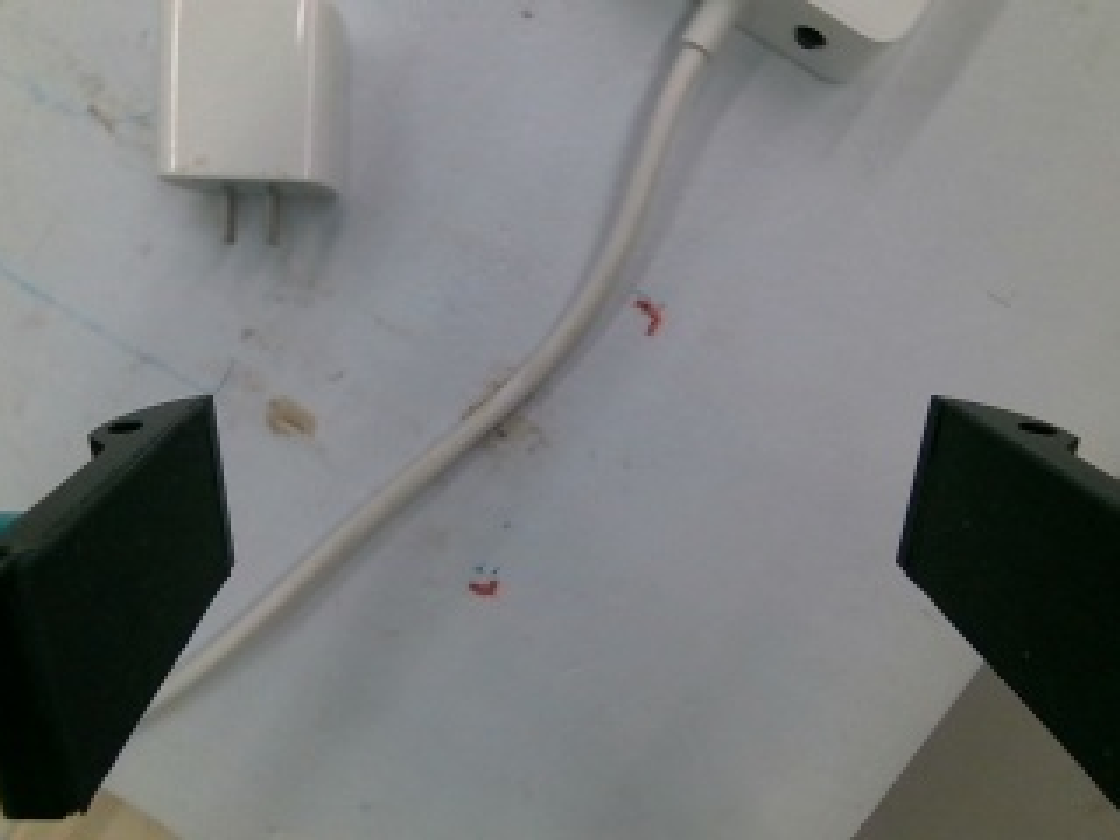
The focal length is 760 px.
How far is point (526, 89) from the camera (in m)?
0.218
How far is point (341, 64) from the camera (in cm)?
21.4
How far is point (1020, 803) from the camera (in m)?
0.235
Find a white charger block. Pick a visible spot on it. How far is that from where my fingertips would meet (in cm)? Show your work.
Where the fingertips would meet: at (562, 470), depth ≈ 11.4 cm
White charger block: at (834, 33), depth ≈ 19.2 cm
Ahead = object depth - fingertip depth = 19.2 - 11.4 = 7.8 cm
Right of the fingertips ≈ 7.6 cm
Down from the fingertips ≈ -10.6 cm
Total distance = √(ahead² + right² + down²) = √(7.8² + 7.6² + (-10.6)²) = 15.2 cm
